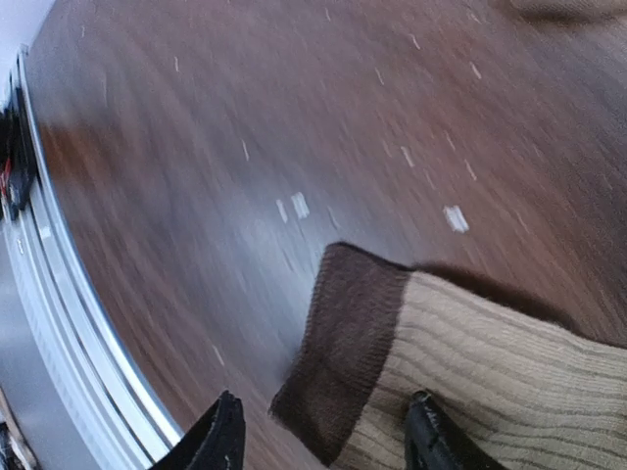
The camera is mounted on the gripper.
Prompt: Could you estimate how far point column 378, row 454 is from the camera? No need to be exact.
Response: 9 cm.

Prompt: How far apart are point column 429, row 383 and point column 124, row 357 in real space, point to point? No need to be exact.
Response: 16 cm.

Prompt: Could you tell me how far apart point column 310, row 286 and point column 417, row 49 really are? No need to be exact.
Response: 9 cm.

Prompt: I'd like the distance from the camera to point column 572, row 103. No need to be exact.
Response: 8 cm.

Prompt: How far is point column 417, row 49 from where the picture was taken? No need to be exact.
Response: 10 cm.

